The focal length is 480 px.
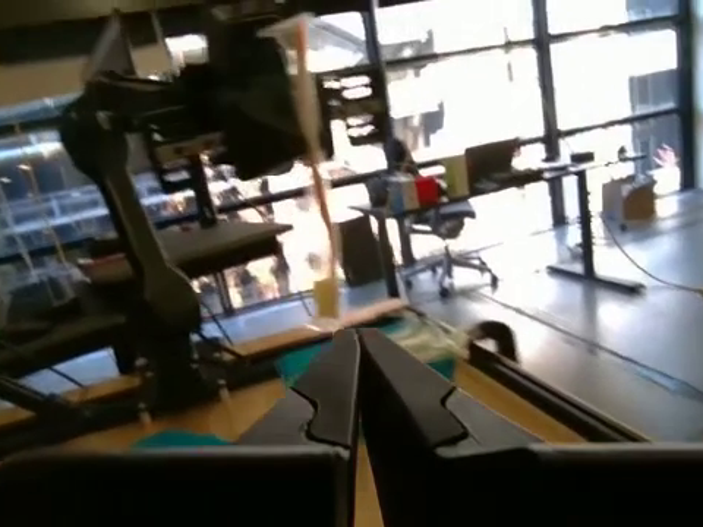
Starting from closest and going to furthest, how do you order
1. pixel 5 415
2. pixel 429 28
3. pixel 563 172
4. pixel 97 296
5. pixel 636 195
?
pixel 5 415, pixel 97 296, pixel 563 172, pixel 429 28, pixel 636 195

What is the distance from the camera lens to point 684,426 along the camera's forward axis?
5.645 feet

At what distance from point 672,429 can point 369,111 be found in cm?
187.3

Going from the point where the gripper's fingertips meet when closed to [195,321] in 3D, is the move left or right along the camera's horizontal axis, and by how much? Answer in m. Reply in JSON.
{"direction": "left", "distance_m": 0.214}

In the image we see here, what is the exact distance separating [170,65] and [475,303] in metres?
2.57

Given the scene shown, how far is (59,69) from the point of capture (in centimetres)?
291.8

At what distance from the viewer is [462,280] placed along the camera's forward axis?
11.884 feet

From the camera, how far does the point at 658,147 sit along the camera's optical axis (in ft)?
14.85

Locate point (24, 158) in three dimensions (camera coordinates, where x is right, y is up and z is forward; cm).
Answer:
(-217.8, 69.7, 298.5)

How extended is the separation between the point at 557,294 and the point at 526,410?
2791mm

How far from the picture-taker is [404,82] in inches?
146.86

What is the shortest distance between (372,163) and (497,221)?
117.4 cm

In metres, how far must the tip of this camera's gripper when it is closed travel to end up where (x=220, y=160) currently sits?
0.25

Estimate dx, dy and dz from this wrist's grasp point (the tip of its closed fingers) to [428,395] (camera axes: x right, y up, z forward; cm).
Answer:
(0.9, -0.1, -3.8)

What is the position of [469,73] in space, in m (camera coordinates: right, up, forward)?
(0.937, 1.523, 3.869)

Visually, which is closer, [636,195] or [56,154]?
[56,154]

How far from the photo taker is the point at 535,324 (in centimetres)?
273.5

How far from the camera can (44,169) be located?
9.955ft

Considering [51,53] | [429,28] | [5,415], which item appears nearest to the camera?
[5,415]

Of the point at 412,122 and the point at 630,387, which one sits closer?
the point at 630,387

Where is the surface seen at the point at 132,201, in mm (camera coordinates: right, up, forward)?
(-288, 82, 603)

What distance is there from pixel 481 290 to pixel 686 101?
9.718 ft

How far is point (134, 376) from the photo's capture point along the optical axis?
728 millimetres

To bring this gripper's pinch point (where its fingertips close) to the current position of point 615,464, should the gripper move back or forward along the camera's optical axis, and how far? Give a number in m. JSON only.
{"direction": "back", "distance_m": 0.073}

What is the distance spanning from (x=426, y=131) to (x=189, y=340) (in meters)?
3.50

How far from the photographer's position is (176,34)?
3.10 metres

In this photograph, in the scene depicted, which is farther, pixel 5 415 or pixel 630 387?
pixel 630 387
